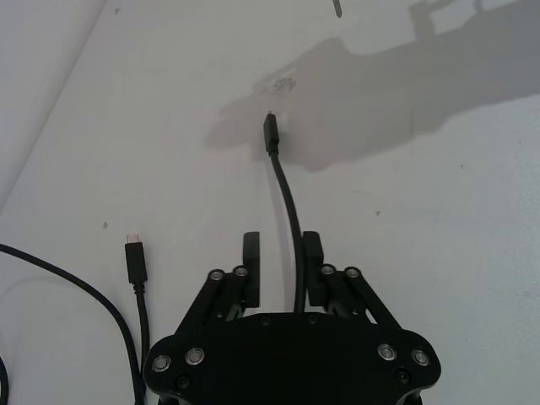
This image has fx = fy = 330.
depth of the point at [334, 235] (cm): 18.7
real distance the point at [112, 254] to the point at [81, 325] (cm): 4.9
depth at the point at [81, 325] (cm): 21.9
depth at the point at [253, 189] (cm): 22.3
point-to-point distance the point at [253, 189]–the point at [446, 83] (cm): 14.2
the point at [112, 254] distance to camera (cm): 23.5
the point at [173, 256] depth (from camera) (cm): 21.8
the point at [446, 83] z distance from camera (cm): 21.2
